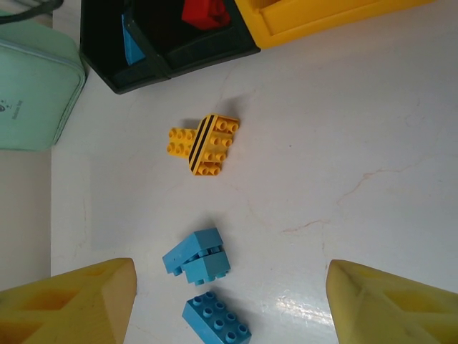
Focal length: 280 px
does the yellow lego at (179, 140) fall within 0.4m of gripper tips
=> yes
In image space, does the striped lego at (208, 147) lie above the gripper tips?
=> yes
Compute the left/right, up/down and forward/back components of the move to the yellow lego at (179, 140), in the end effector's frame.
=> 0.056m left, 0.036m down and 0.220m forward
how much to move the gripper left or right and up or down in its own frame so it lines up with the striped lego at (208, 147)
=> 0.021m left and 0.027m down
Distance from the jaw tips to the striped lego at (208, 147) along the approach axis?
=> 0.179m
